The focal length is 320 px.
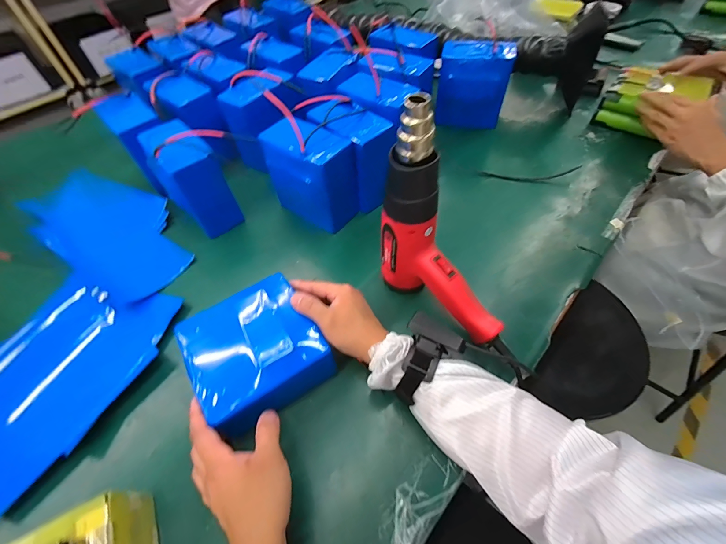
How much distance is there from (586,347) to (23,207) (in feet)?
3.561

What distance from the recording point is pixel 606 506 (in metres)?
0.231

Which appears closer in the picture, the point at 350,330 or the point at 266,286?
the point at 350,330

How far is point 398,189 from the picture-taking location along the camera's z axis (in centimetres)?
35.0

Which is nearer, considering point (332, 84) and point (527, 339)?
point (527, 339)

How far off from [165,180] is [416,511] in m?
0.550

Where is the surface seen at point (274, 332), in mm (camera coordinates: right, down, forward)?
(-103, 70, 375)

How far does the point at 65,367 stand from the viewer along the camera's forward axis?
0.432 m

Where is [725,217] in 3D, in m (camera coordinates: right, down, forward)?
(0.604, -0.091, 0.536)

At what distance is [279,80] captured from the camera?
1.955 feet

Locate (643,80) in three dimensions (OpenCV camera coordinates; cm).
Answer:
(57.3, -39.1, 65.6)

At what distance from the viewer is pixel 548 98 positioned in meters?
0.850

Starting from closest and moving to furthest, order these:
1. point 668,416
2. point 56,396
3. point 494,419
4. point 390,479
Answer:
point 494,419 → point 390,479 → point 56,396 → point 668,416

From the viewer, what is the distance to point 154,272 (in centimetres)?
53.1

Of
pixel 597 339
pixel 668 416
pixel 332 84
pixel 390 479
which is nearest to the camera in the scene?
pixel 390 479

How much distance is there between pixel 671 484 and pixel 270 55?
0.878 metres

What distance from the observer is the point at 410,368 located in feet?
1.170

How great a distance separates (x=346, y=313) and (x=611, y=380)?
46.8 centimetres

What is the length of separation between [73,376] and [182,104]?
475 mm

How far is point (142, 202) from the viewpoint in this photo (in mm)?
581

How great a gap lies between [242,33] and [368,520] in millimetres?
1033

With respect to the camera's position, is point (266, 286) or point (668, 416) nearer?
point (266, 286)

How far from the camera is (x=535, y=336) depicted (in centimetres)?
43.8
